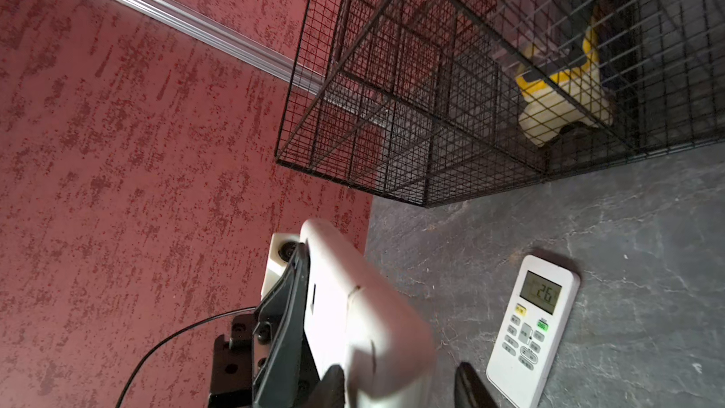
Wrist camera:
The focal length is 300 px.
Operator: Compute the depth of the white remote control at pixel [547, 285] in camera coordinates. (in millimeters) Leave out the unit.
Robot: 285
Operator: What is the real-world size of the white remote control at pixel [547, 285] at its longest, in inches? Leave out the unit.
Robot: 5.1
